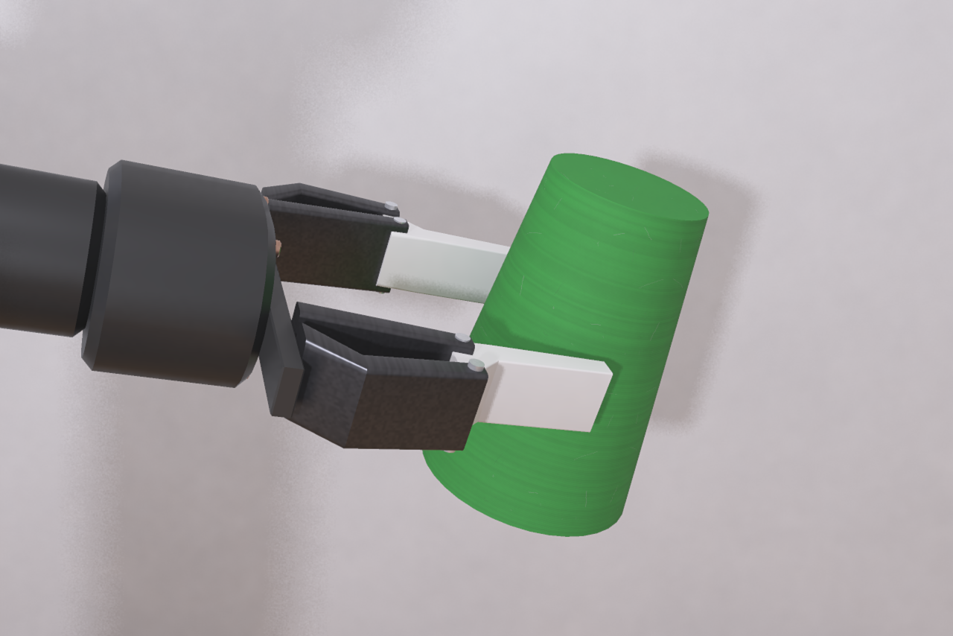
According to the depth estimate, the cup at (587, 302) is 13.5 inches from the camera.
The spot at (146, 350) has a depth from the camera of 11.8 inches.
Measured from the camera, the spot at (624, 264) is 13.3 inches away.
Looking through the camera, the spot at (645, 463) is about 25.6 inches away.
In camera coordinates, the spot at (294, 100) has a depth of 22.1 inches.
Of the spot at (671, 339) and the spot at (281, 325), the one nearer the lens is the spot at (281, 325).
